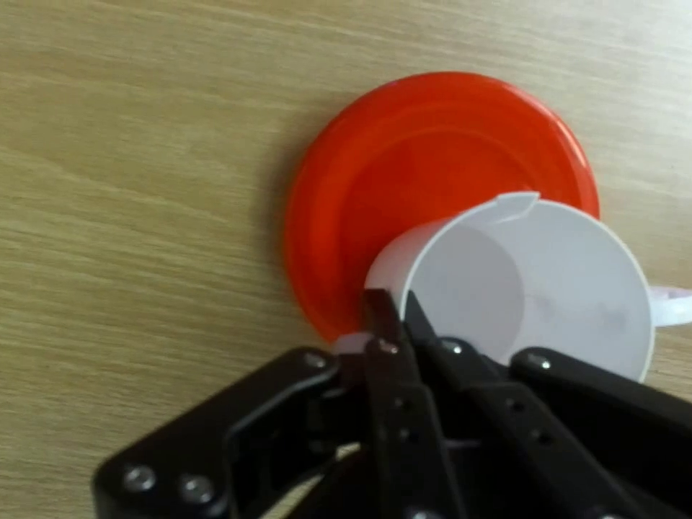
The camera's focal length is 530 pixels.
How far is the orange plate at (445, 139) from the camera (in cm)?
22.5
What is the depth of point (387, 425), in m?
0.092
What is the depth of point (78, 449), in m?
0.224
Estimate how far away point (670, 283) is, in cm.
26.1
